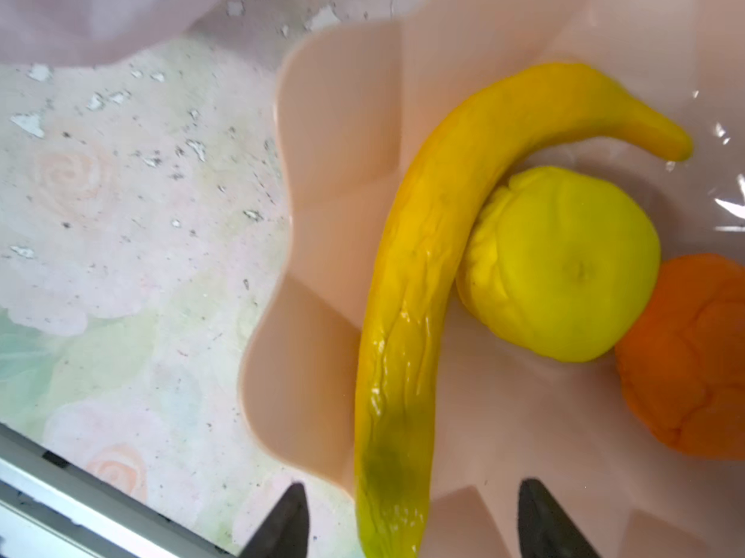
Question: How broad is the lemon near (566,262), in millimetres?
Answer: Probably around 62mm.

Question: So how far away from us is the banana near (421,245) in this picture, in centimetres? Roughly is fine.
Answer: Roughly 12cm from the viewpoint.

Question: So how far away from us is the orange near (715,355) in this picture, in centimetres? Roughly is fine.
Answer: Roughly 13cm.

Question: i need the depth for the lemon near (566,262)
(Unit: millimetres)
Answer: About 125mm.

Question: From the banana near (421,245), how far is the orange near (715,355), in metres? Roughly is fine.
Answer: About 0.10m.

